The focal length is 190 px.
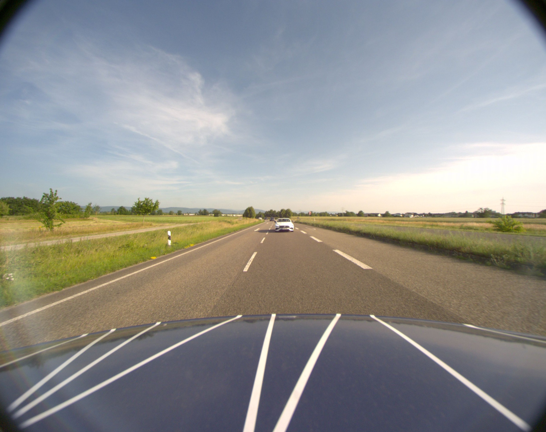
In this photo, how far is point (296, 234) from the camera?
56.6 ft

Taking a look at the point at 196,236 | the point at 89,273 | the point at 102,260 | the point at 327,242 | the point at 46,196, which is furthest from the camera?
the point at 46,196

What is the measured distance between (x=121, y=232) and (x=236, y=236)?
46.8ft

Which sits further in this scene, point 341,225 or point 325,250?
point 341,225

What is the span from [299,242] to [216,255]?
17.7ft

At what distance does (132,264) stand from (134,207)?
97.4 feet

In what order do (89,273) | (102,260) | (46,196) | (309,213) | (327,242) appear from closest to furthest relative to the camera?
1. (89,273)
2. (102,260)
3. (327,242)
4. (46,196)
5. (309,213)

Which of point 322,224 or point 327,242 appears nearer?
point 327,242

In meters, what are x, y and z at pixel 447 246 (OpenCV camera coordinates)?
(6.66, 1.07, 7.36)

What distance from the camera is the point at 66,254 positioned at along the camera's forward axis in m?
9.28

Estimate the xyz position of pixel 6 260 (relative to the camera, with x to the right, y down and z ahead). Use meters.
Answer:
(-10.47, 1.65, 7.49)

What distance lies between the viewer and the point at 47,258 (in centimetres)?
862

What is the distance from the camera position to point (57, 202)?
1928 centimetres

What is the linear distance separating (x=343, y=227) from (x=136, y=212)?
3228 cm

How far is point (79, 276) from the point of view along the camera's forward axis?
19.0 feet

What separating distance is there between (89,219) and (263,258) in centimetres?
7169

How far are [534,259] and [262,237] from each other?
13.2 meters

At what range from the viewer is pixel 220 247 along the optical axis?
36.3 ft

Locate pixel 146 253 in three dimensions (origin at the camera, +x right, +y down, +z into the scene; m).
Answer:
(-6.29, 1.71, 9.46)

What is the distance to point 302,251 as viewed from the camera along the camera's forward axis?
355 inches

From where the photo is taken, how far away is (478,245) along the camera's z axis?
22.2 feet

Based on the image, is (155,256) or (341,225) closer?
(155,256)

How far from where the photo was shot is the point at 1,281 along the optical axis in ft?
17.9
